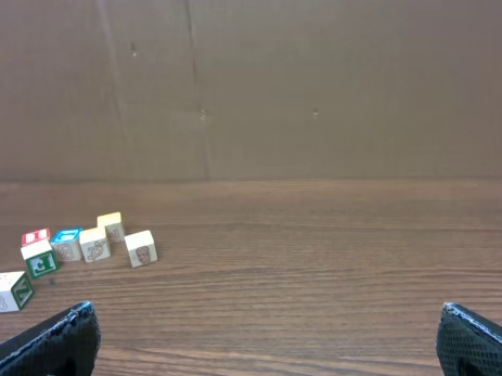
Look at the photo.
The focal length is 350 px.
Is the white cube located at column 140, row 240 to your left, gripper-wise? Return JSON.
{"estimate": true}

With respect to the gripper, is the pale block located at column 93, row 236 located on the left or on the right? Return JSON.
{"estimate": "left"}

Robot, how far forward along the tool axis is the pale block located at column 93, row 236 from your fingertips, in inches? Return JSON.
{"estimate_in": 11.8}

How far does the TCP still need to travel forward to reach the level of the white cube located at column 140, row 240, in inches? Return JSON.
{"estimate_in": 11.4}

